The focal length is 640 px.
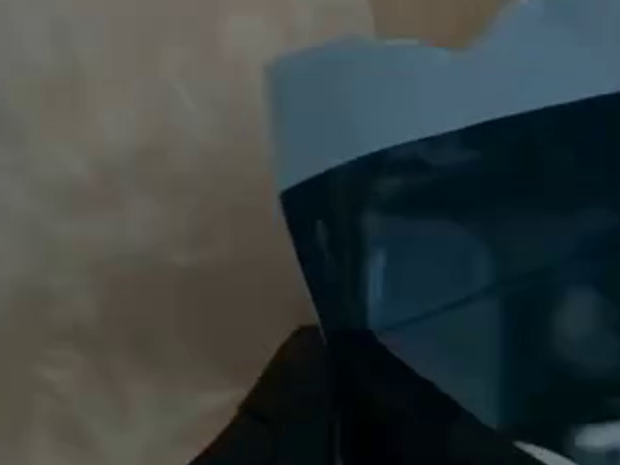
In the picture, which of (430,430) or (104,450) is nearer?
(430,430)

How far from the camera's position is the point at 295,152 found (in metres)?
0.120

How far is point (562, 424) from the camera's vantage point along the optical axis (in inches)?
5.01

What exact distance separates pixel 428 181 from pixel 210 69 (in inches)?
1.79

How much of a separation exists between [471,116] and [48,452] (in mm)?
102

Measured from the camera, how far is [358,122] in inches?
4.74

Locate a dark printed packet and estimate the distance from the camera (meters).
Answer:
[556,285], 0.126 meters

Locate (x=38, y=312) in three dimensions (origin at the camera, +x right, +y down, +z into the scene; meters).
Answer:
(-0.051, 0.015, 0.115)

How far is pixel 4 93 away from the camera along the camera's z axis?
0.368 feet

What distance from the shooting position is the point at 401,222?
12.1 centimetres

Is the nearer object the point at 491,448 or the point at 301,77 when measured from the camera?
the point at 491,448

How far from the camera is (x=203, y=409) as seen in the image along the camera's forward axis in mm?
121

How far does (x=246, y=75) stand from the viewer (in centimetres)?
11.8

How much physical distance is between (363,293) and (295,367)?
37 millimetres

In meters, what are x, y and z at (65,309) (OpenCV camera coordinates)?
(-0.046, 0.014, 0.116)

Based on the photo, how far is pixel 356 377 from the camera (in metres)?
0.084

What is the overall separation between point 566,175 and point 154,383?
0.088 metres
